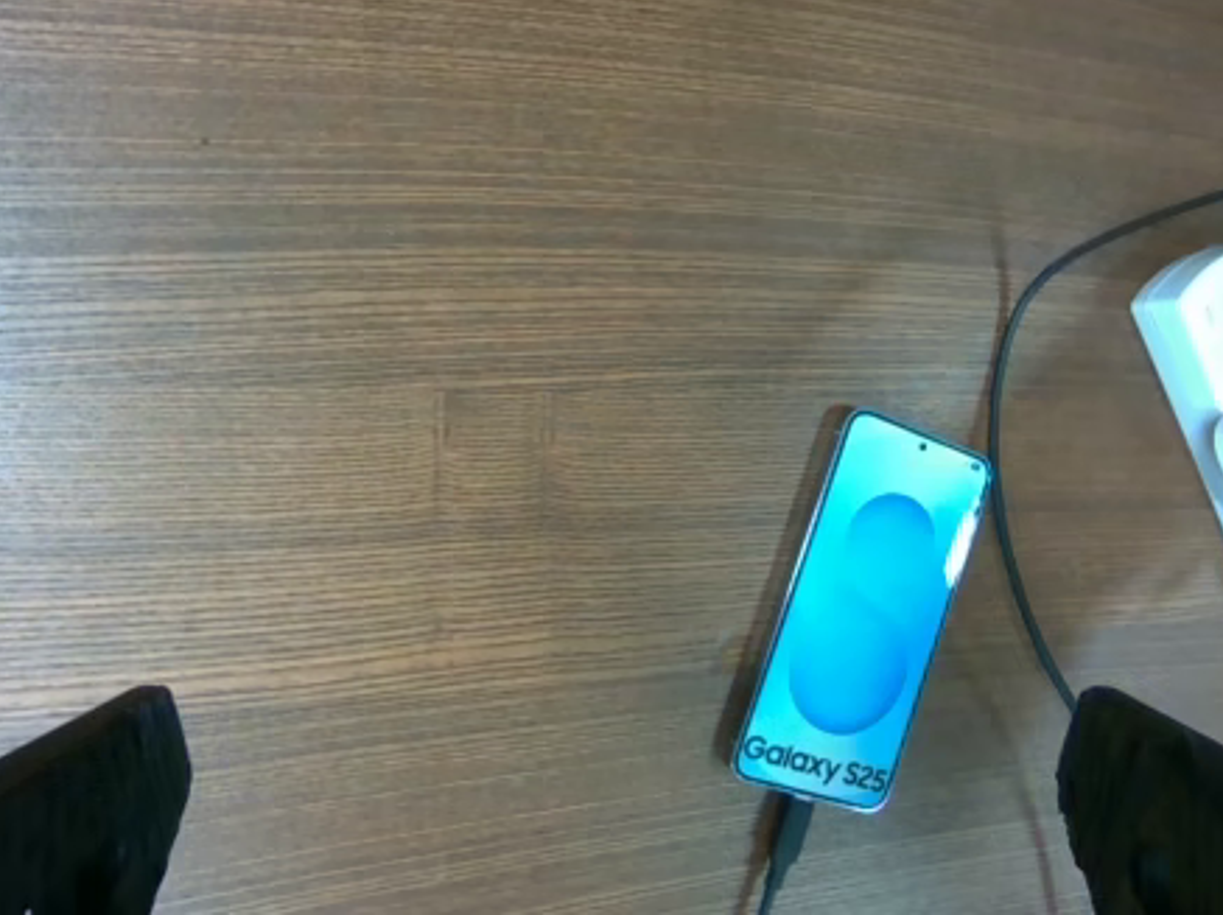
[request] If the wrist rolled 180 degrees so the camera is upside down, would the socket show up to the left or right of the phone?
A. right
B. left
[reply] B.
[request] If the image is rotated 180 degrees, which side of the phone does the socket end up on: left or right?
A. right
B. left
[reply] B.
